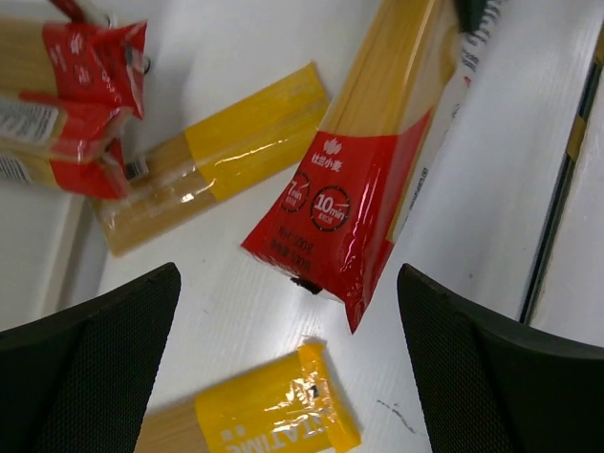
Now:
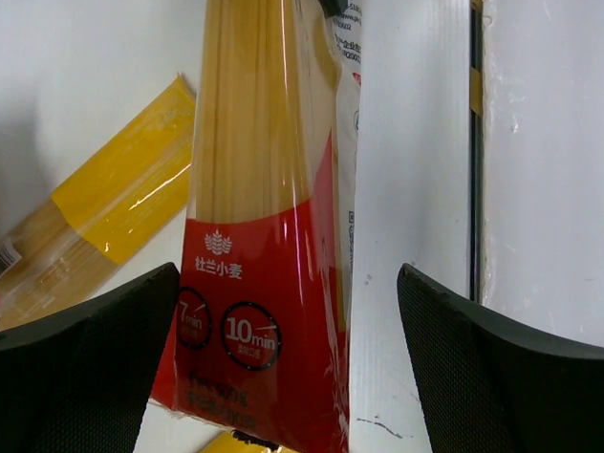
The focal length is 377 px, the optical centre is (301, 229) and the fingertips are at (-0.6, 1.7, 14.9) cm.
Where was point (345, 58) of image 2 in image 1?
[462, 63]
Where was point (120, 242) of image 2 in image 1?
[226, 181]
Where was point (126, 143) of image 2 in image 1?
[255, 104]
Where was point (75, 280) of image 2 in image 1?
[181, 202]
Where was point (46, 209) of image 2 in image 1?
[177, 139]
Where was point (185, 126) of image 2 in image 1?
[306, 102]
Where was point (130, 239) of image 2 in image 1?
[234, 181]
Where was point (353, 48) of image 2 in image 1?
[472, 59]
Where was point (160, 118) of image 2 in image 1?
[288, 91]
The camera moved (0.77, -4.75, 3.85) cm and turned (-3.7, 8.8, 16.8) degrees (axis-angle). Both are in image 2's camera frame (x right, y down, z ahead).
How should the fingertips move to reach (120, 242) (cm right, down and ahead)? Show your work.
Match in image 1: (226, 181)
Lens distortion: small
Without the rotation = (226, 181) rotated by (3.7, -8.8, -16.8) degrees = (148, 187)
Disparity in y = 187 - 242 = -55 px
Pixels from centre = 187 - 229 = -42 px
Depth = (focal length * move down - pixels from centre * move ahead) / disparity = (377 * (-4.75) - (-42) * 3.85) / (-55) = (-1790.75 - (-161.7)) / (-55) = -1629.05 / (-55) = 29.6 cm
Right of the camera = (x - centre x) * depth / focal length = (120 - 301) * 29.6 / 377 = -14.2 cm
Down from the camera = (y - centre y) * depth / focal length = (242 - 229) * 29.6 / 377 = 1.0 cm
Offset = (right, down, depth) - fingertips = (-14.2, 1.0, 29.6) - (-0.6, 1.7, 14.9) = (-13.6, -0.7, 14.7) cm
Between the fingers? no
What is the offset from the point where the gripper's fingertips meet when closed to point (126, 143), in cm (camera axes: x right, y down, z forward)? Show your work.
Match in image 1: (255, 104)
Lens distortion: small
Without the rotation = (255, 104) rotated by (3.7, -8.8, -16.8) degrees = (153, 100)
Disparity in y = 100 - 143 = -43 px
Pixels from centre = 100 - 229 = -129 px
Depth = (focal length * move down - pixels from centre * move ahead) / disparity = (377 * (-4.75) - (-129) * 3.85) / (-43) = (-1790.75 - (-496.65)) / (-43) = -1294.1 / (-43) = 30.1 cm
Right of the camera = (x - centre x) * depth / focal length = (126 - 301) * 30.1 / 377 = -14.0 cm
Down from the camera = (y - centre y) * depth / focal length = (143 - 229) * 30.1 / 377 = -6.9 cm
Offset = (right, down, depth) - fingertips = (-14.0, -6.9, 30.1) - (-0.6, 1.7, 14.9) = (-13.4, -8.6, 15.2) cm
Between the fingers? no
